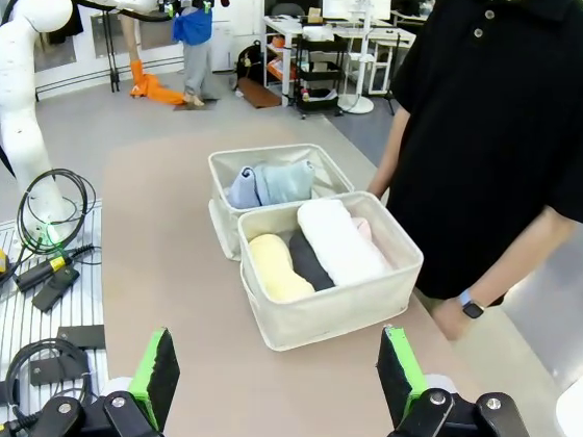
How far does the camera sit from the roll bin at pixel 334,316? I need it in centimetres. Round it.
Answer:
Approx. 60 cm
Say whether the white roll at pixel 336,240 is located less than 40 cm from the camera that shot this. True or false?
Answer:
False
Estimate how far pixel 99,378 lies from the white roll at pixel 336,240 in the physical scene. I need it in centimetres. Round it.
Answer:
Approx. 58 cm
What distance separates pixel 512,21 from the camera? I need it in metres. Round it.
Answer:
Approx. 0.49 m
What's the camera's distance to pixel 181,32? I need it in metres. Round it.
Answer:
Approx. 2.72 m
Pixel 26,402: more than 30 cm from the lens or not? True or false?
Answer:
True
